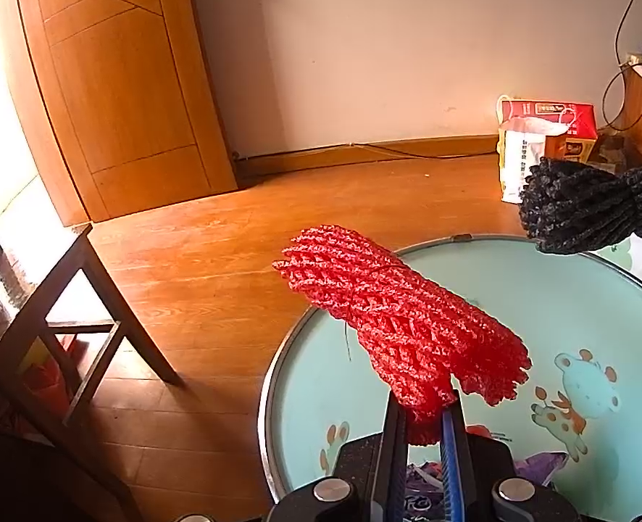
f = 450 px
1. Which of the two, point (359,143) or point (235,342), is further from the camera?
point (359,143)
2. Determine the distance from point (217,88) to point (443,58). Use meters. No need to be exact. Leave out the unit.
0.9
3. Depth reading at point (217,88) in meters? No need to be exact. Leave out the unit.
1.7
